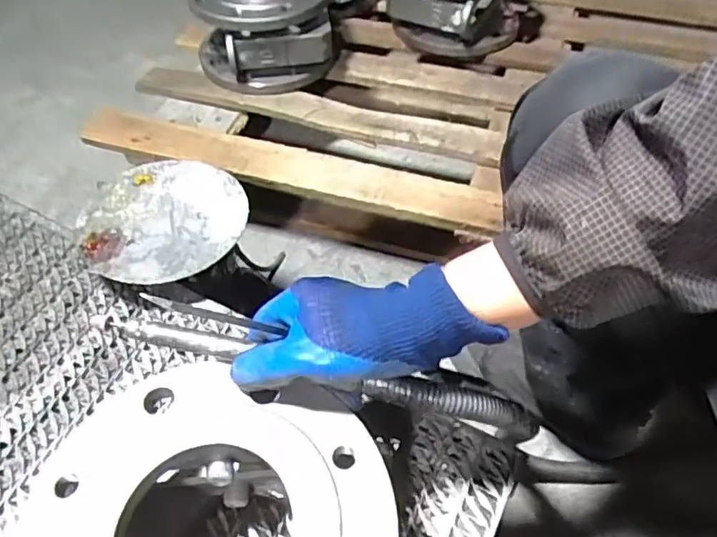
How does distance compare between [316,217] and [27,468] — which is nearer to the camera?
[27,468]

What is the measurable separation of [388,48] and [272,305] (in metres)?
0.797

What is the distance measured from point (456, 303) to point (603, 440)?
43.1 cm

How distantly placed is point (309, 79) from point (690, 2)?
2.477 feet

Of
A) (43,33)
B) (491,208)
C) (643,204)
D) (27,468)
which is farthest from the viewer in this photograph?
(43,33)

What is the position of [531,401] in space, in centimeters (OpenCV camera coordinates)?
(20.5, 15.8, 67.5)

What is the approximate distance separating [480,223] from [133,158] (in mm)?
477

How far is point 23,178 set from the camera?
3.031 feet

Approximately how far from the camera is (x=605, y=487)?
0.647 meters

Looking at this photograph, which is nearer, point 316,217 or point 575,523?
point 575,523

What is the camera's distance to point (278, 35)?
0.786 meters

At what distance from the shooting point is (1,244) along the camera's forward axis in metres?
0.603

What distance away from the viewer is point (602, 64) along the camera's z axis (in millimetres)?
373

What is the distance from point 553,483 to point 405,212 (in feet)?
1.207

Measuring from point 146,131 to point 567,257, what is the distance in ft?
2.205

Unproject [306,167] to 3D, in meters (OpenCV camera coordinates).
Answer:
(-0.070, -0.135, 0.759)

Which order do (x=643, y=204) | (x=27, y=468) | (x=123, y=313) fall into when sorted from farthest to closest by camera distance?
(x=123, y=313) → (x=27, y=468) → (x=643, y=204)

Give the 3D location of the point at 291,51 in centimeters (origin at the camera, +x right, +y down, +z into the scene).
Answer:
(-9.7, -31.3, 82.1)

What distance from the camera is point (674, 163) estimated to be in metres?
0.268

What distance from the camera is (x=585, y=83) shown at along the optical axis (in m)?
0.377

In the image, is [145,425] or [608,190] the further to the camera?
[145,425]

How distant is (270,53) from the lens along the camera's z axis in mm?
816

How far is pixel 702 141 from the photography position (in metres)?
0.254
